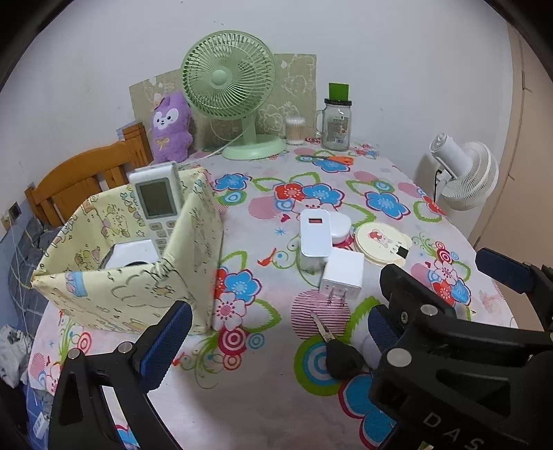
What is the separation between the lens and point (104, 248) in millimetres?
238

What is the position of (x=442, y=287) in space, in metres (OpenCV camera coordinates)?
(0.198, 0.054, 0.196)

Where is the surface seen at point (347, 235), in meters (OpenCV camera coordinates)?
(0.087, -0.008, 0.257)

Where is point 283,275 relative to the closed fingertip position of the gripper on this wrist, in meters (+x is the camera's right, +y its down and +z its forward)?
(0.006, 0.001, 0.098)

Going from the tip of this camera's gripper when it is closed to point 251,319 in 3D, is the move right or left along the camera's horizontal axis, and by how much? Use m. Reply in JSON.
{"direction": "left", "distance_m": 0.026}

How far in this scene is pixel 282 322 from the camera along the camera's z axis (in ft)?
0.61

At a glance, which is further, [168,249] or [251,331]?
[251,331]

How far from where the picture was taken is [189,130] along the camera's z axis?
57.1 centimetres

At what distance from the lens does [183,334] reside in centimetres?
9.1

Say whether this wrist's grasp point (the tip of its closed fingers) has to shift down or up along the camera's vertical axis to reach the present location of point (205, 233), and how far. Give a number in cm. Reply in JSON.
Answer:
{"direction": "up", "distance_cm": 4.3}

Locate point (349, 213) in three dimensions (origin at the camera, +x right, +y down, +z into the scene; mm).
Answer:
(107, -42, 305)

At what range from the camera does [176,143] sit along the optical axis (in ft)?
1.64

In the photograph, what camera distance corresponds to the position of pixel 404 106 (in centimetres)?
53.1

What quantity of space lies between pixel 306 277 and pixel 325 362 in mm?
95

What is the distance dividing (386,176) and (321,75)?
0.38 meters

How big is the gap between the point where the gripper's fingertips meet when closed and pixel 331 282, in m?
0.08

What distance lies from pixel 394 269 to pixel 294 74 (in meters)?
0.64

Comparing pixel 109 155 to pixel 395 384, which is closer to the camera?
pixel 395 384

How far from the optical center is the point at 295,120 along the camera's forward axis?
522 mm

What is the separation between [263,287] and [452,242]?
0.29 m

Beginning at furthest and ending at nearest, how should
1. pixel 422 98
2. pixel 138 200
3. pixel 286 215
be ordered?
pixel 422 98 → pixel 286 215 → pixel 138 200

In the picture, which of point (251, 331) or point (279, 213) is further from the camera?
point (279, 213)

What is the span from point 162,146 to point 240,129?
0.810 feet

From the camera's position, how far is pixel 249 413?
0.412 feet

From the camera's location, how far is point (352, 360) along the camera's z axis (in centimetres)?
15.0

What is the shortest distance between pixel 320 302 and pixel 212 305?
0.345 feet

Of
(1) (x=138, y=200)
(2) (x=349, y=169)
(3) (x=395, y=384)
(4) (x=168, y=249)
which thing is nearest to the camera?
(3) (x=395, y=384)
